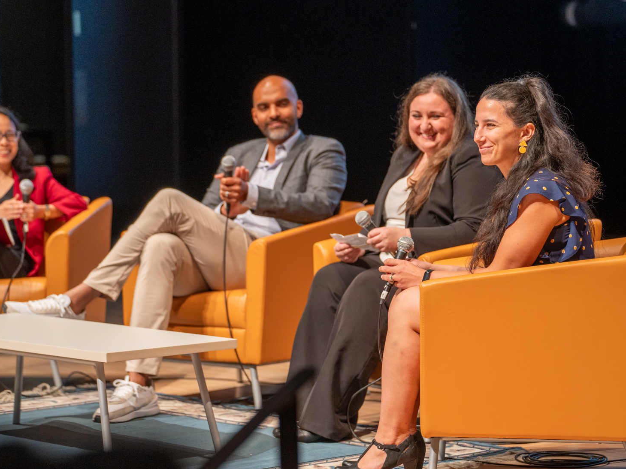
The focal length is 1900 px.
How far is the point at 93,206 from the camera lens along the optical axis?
849cm

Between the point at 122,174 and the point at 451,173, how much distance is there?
905 centimetres

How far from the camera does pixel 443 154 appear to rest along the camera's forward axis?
253 inches

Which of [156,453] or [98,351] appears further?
[98,351]

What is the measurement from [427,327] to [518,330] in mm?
231

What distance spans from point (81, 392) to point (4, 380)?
620mm

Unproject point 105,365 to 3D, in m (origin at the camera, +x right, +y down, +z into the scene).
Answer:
(-0.98, 0.62, 8.97)

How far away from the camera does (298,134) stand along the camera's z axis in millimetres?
8311

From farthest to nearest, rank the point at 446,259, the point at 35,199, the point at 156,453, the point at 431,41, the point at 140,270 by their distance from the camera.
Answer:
the point at 431,41 > the point at 35,199 > the point at 140,270 > the point at 446,259 > the point at 156,453

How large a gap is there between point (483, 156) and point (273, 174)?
10.1 ft

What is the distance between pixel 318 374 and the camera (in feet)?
20.0

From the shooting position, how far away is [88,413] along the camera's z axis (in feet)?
22.8

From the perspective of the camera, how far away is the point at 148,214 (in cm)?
731

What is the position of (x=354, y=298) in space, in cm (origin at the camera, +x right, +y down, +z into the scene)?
(13, 20, 592)

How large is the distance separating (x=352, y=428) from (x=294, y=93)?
2521 millimetres

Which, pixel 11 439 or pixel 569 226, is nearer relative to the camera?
pixel 569 226

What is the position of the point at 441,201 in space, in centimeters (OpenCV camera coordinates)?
(43, -11, 637)

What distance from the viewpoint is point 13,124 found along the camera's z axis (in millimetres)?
8679

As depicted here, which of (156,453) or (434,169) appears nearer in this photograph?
(156,453)

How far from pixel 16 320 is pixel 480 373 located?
224 centimetres

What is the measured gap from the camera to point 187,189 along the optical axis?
49.6ft

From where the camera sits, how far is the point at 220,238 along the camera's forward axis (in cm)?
752

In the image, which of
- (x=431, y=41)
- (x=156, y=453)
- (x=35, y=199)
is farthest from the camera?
(x=431, y=41)
